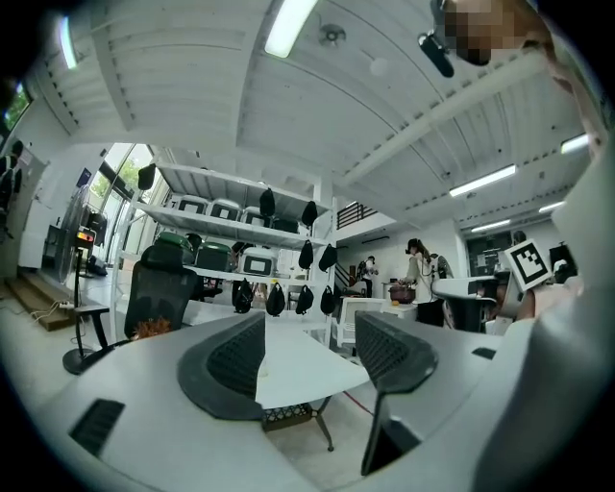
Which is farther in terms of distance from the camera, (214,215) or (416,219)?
(416,219)

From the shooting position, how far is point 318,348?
2.392ft

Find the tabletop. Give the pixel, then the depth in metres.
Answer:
(299, 370), 0.502 metres

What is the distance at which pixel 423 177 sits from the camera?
2111 mm

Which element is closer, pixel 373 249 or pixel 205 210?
pixel 205 210

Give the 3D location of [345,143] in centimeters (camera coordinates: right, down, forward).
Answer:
(51.2, -146.1, 182.7)

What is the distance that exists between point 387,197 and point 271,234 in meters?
2.826

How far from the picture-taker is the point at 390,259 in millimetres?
4387

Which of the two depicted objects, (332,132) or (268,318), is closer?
(268,318)

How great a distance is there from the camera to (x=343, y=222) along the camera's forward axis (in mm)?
5421

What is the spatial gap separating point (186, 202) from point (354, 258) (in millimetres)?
5444

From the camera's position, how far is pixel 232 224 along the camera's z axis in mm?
1099

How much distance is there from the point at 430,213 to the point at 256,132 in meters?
4.305

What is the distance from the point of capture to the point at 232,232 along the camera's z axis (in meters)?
1.369

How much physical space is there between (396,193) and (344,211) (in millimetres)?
2780

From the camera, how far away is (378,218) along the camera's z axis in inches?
164.62

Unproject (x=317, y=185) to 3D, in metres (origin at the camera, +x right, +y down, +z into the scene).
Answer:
(0.123, -0.953, 2.270)

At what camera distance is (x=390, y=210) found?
10.263 feet
